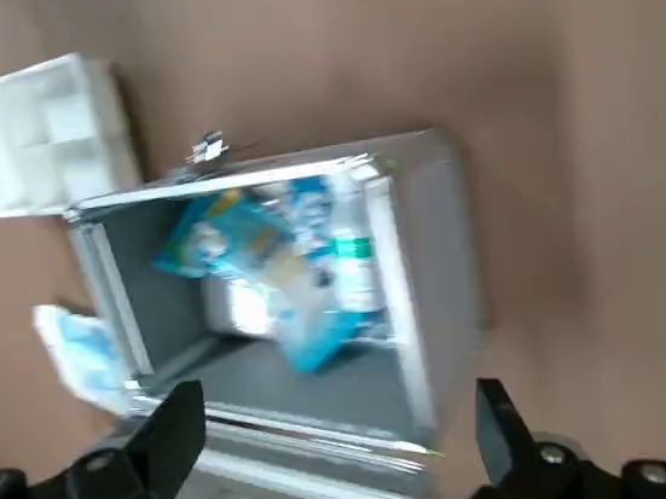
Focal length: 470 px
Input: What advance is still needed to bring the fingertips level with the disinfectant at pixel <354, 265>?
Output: Approx. 15 centimeters.
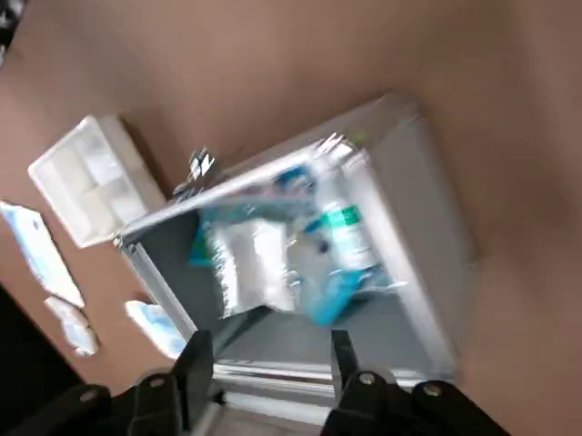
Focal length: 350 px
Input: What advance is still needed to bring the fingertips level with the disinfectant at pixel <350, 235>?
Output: Approx. 11 centimeters.
